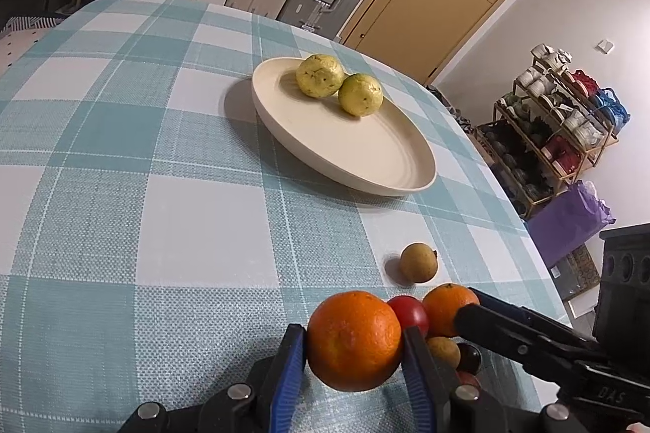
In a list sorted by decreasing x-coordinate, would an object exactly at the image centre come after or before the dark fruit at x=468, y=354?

After

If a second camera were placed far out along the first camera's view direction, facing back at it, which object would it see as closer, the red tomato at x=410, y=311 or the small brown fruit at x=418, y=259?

The small brown fruit

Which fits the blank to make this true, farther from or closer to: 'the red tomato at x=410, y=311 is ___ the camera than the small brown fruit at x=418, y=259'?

Closer to

